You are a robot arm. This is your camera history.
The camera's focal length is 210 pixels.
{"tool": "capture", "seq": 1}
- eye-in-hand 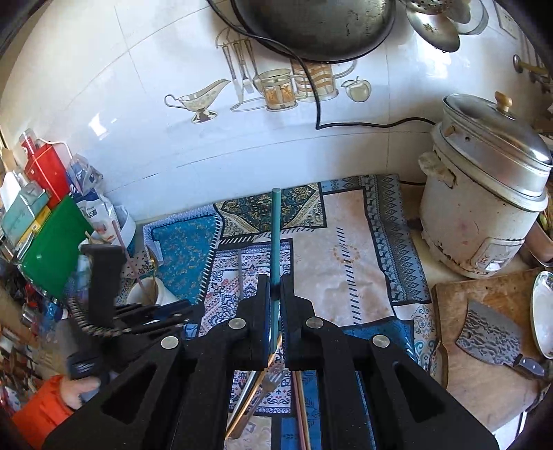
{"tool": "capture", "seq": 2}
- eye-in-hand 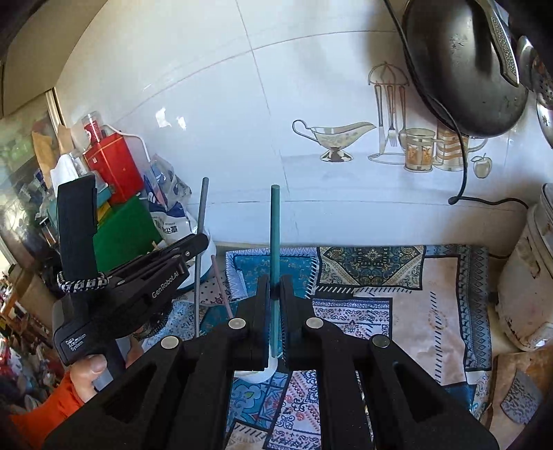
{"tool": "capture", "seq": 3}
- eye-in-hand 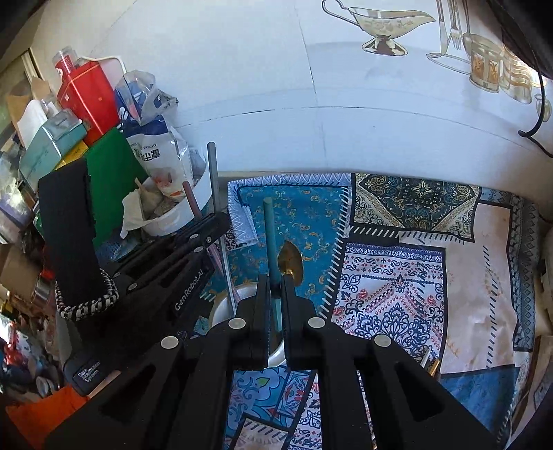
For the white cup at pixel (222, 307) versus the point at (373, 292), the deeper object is the point at (373, 292).
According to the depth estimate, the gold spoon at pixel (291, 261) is 167 mm from the camera.
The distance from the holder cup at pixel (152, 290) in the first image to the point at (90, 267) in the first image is 246 mm.
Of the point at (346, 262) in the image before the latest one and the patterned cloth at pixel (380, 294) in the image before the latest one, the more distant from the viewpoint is the point at (346, 262) in the image before the latest one.
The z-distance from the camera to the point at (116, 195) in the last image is 376 mm.
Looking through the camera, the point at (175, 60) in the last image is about 241 mm away.
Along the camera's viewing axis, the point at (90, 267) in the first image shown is 112 mm out.
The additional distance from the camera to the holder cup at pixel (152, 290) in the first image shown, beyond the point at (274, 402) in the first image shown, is 96 mm.
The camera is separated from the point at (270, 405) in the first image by 229 mm.
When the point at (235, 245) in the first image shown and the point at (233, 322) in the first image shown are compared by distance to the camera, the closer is the point at (233, 322) in the first image shown.
